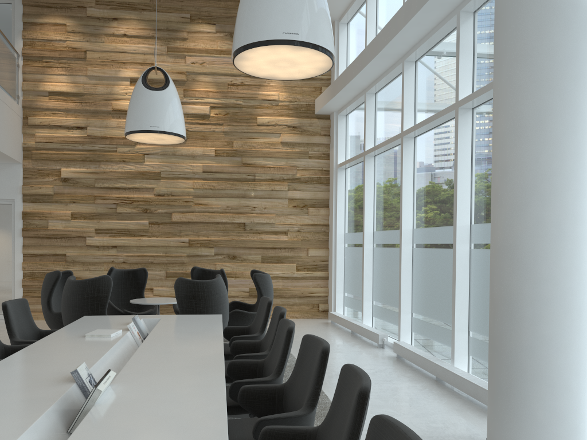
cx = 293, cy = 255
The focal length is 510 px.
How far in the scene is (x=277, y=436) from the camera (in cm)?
253

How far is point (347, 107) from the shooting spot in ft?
32.3

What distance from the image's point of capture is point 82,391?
115 inches

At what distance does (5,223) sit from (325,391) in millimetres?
7989

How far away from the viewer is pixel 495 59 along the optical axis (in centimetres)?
366

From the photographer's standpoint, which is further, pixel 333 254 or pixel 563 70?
pixel 333 254

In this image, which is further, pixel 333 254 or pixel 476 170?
pixel 333 254

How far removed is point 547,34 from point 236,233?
778 centimetres

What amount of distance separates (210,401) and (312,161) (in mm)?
8527

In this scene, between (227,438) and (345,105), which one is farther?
(345,105)

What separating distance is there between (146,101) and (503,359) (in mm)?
5780

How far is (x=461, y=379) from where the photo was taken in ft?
17.1

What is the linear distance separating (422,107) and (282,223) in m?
4.28

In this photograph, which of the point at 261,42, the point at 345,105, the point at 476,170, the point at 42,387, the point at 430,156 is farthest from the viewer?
the point at 345,105

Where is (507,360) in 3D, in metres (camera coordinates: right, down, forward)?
(1.48, 0.72, 3.50)

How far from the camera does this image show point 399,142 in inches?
304

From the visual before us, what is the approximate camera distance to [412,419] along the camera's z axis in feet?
14.9

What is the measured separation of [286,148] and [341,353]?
196 inches

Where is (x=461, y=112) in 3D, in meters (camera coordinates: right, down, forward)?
(1.91, -1.63, 5.78)

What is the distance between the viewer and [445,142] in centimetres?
642

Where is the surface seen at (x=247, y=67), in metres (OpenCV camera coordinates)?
(-0.40, -1.64, 4.43)

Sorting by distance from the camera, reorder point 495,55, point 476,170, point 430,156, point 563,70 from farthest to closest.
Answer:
1. point 430,156
2. point 476,170
3. point 495,55
4. point 563,70

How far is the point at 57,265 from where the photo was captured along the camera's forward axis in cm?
1011
